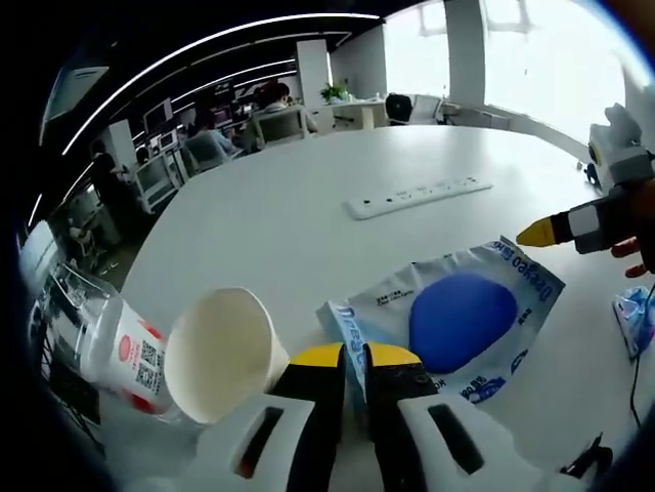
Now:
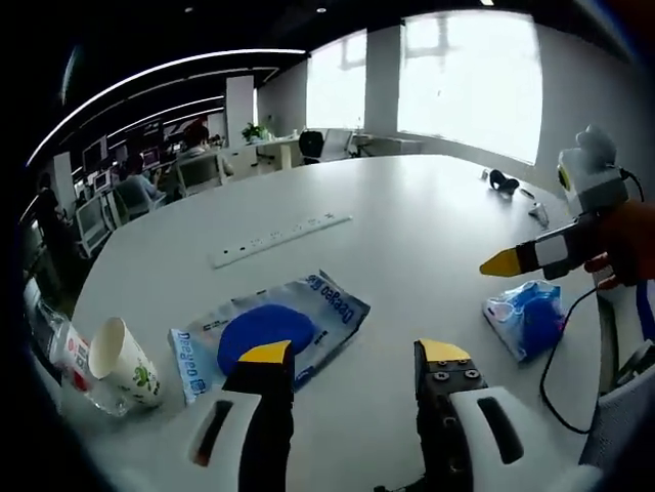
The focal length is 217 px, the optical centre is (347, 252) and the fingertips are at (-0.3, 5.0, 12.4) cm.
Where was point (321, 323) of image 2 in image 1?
[521, 300]
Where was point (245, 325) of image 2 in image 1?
[440, 297]
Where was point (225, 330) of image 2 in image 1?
[415, 304]
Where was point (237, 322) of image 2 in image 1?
[430, 293]
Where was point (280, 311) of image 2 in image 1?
[478, 282]
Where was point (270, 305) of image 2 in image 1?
[464, 274]
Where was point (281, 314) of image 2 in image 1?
[480, 285]
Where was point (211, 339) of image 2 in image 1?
[391, 317]
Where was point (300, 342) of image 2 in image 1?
[507, 321]
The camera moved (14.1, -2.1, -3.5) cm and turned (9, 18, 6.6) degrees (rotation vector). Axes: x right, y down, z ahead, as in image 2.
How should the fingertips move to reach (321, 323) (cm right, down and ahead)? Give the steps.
Same point in image 1: (521, 300)
Lens distortion: too large to triangulate
Estimated depth ≈ 22.4 cm
Right of the camera ≈ -2.8 cm
Down from the camera ≈ 7.6 cm
From the fingertips = (right, down, depth) - fingertips = (-2.8, 7.6, 22.4) - (-0.3, 5.0, 12.4) = (-2.5, 2.6, 10.0) cm
Between the fingers? no
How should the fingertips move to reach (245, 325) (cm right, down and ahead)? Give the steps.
Same point in image 1: (440, 297)
Lens distortion: too large to triangulate
Estimated depth ≈ 20.8 cm
Right of the camera ≈ -11.2 cm
Down from the camera ≈ 7.9 cm
From the fingertips = (right, down, depth) - fingertips = (-11.2, 7.9, 20.8) - (-0.3, 5.0, 12.4) = (-10.9, 2.9, 8.4) cm
Between the fingers? no
